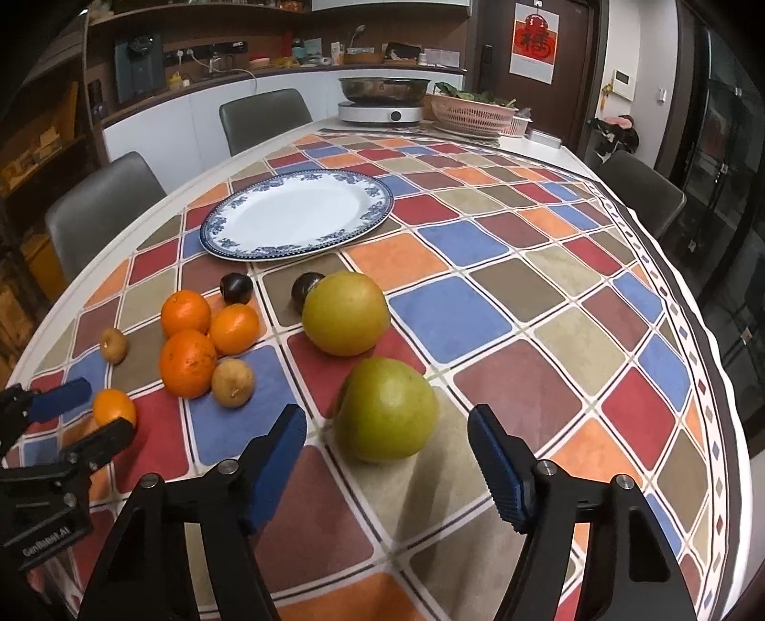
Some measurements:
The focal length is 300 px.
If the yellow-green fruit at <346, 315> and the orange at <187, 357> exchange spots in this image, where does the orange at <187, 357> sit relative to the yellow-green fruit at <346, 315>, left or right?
Right
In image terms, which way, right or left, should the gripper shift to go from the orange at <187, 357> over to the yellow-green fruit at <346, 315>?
Right
